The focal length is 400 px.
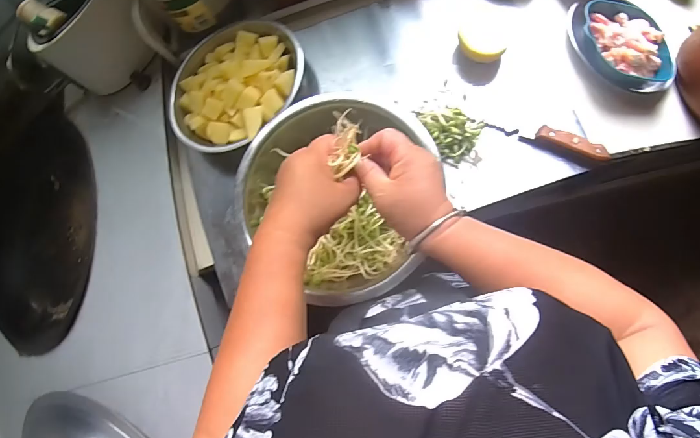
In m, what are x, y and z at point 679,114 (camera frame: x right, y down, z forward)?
(0.535, -0.210, 0.492)

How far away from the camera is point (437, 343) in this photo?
0.791 feet

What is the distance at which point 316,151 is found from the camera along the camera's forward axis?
359 mm

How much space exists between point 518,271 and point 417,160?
129mm

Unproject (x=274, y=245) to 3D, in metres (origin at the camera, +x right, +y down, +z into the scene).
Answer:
(-0.062, 0.021, 0.324)

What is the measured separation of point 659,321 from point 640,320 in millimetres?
21

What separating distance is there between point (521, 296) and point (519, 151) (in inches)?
13.43

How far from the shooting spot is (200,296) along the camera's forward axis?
0.56m

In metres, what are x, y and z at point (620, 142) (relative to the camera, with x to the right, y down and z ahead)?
(0.394, -0.134, 0.495)

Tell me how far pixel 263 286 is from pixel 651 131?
0.60 m

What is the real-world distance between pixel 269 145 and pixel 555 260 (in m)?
0.36

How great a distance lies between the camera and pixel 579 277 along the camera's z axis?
0.967 ft

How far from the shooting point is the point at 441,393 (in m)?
0.20

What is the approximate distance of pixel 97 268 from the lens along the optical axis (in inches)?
22.03

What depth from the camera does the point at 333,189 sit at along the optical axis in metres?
0.35

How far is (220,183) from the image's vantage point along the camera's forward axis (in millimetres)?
600

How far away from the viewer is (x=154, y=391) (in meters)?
0.52
